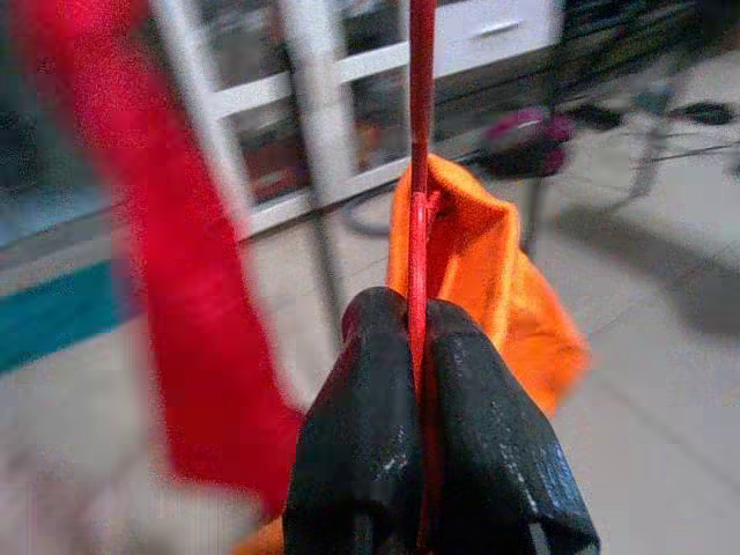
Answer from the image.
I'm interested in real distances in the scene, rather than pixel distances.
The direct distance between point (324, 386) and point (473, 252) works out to 3.0 inches.
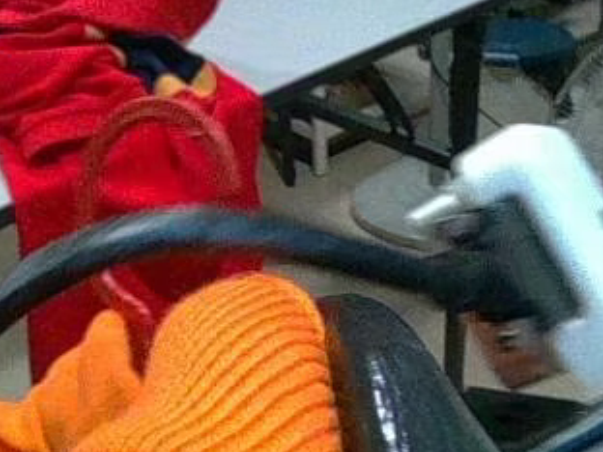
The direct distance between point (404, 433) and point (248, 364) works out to 0.6 inches.
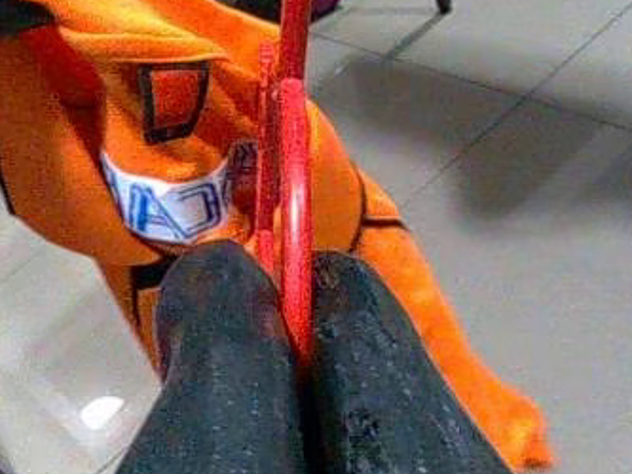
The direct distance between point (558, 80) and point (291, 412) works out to 51.9 inches.
